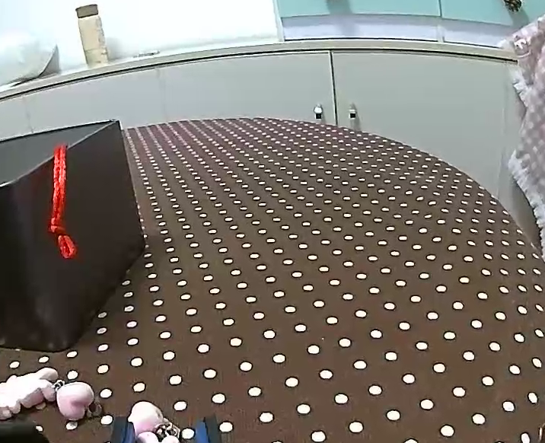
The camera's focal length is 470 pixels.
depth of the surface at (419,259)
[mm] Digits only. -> 202
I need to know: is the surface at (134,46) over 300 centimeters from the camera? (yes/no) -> no
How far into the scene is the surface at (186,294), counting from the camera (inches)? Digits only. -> 7.5
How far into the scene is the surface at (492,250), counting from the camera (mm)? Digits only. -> 208
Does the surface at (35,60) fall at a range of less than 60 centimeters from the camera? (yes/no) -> no
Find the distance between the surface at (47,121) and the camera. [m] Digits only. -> 1.078
